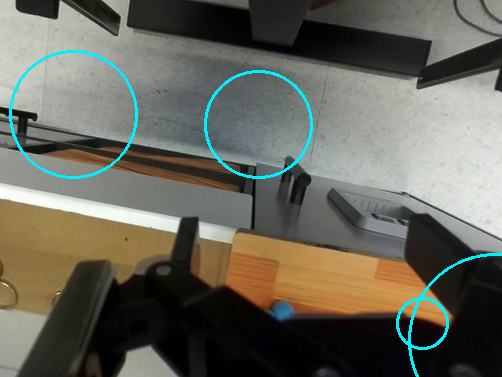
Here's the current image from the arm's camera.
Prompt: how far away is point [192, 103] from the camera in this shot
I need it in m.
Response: 0.853 metres, roughly.

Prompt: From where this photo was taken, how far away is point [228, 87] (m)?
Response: 0.842 metres.

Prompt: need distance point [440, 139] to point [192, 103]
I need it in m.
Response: 0.546 metres

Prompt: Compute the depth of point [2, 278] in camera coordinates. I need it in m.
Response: About 0.402 metres.

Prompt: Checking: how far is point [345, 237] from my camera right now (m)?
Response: About 0.326 metres from the camera.

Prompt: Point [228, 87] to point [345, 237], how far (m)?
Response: Around 0.594 metres.

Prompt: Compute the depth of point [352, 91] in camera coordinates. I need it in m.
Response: I'd estimate 0.829 metres.

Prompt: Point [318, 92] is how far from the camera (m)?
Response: Somewhere near 0.833 metres.

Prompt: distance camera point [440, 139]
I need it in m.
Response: Roughly 0.836 metres.

